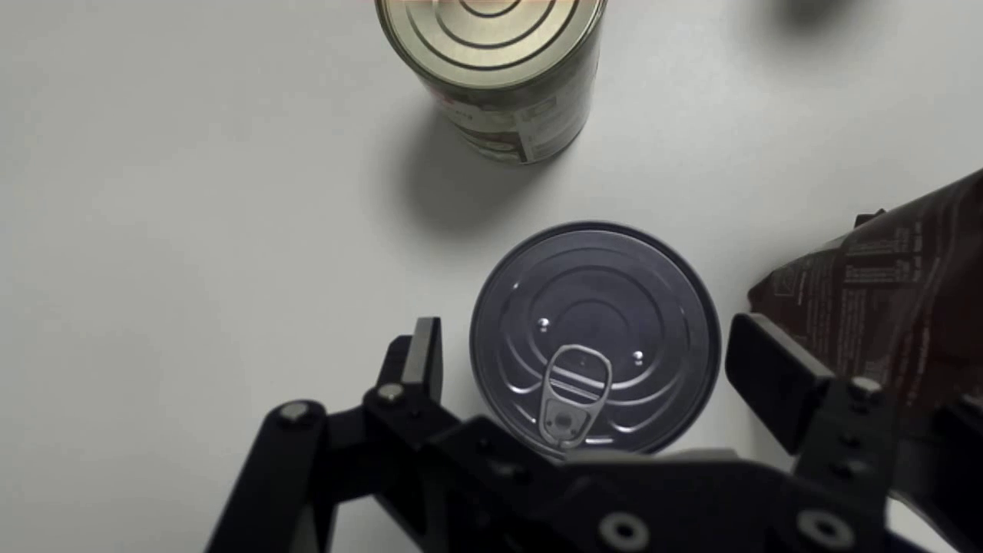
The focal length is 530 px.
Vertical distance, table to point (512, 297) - 0.10 metres
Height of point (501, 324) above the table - 0.10 metres
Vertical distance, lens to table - 0.27 metres
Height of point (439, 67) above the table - 0.10 metres
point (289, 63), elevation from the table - 0.00 metres
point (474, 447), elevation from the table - 0.18 metres
